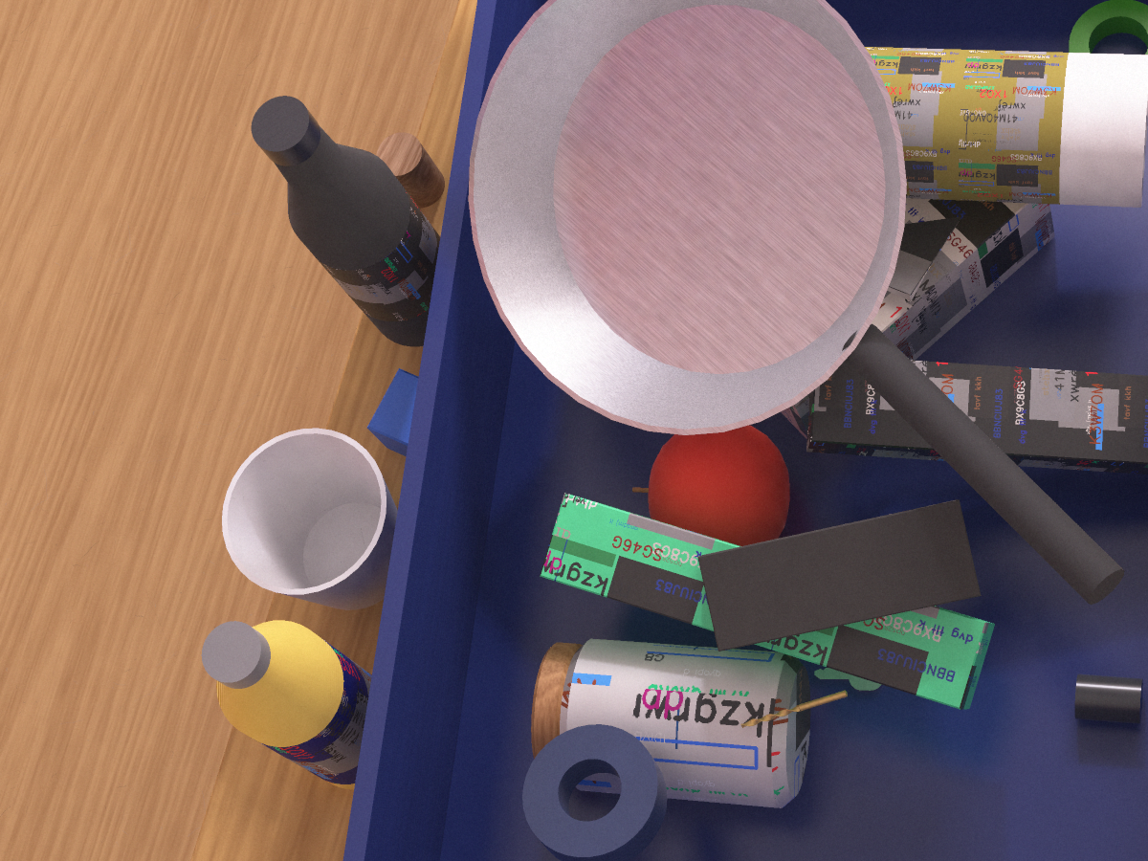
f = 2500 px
depth of the cup near <312, 519>: 1.4 m
the pan near <716, 229> to the cup near <312, 519> dist: 0.3 m
d(the bottle near <291, 695>, the jar near <684, 715>): 0.2 m
